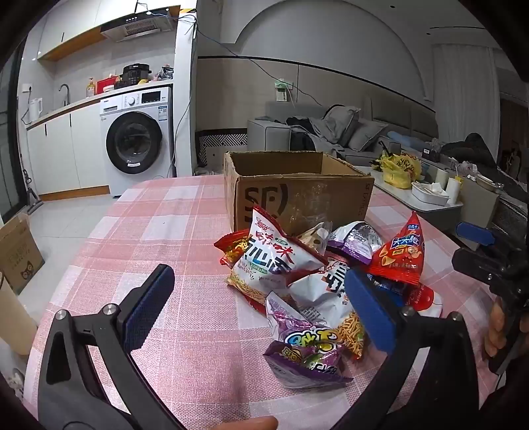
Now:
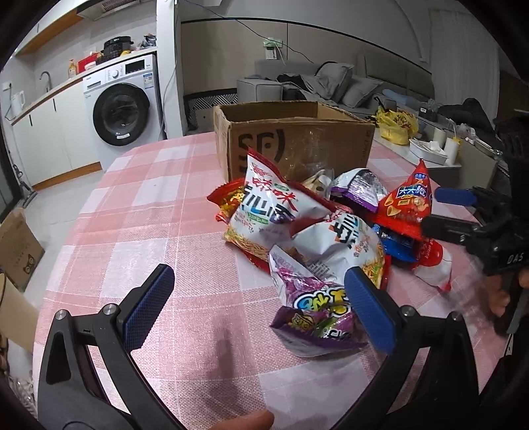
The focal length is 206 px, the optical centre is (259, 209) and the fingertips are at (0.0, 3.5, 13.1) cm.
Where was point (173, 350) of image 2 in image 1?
[172, 375]
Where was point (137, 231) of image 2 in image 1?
[145, 265]
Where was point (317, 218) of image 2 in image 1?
[312, 270]
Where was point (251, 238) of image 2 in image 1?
[251, 284]
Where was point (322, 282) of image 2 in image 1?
[311, 324]
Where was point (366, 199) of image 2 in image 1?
[361, 253]
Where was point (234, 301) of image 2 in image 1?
[232, 338]
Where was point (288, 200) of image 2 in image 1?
[286, 254]
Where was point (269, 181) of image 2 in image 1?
[271, 236]
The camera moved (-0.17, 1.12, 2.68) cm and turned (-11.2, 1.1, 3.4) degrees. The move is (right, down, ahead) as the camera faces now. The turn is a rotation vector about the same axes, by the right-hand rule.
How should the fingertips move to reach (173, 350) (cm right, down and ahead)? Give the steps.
Same point in image 1: (172, 375)
Lens distortion: too large to triangulate
Depth by eye ≈ 15.7 cm
Right of the camera ≈ -8.6 cm
Down from the camera ≈ 14.1 cm
From the fingertips = (right, down, depth) - fingertips = (-8.6, 14.1, 15.7) - (0.0, 3.5, 13.1) = (-8.6, 10.6, 2.6) cm
Would the fingertips close on that exact spot? no
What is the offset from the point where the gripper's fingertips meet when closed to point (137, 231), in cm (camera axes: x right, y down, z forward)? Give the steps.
Same point in image 1: (145, 265)
Lens distortion: too large to triangulate
Depth by eye ≈ 29.4 cm
Right of the camera ≈ -20.0 cm
Down from the camera ≈ 3.6 cm
From the fingertips = (right, down, depth) - fingertips = (-20.0, 3.6, 29.4) - (0.0, 3.5, 13.1) = (-20.0, 0.1, 16.3) cm
Would the fingertips close on that exact spot? no
